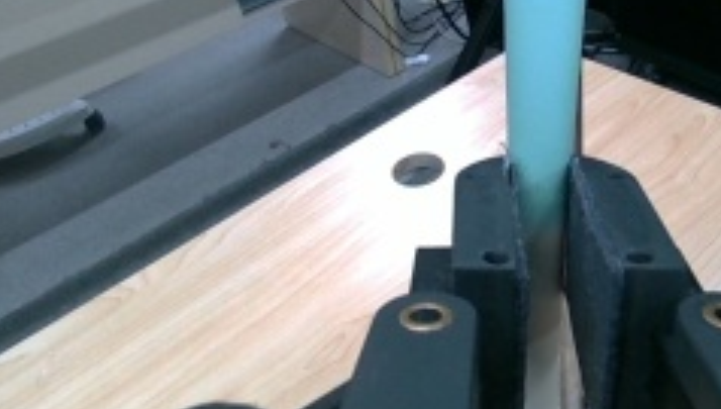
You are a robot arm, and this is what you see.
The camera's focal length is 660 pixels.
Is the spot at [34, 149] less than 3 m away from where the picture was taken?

Yes

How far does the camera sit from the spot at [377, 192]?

I'd estimate 0.61 m.

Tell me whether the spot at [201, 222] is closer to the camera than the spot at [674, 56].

No

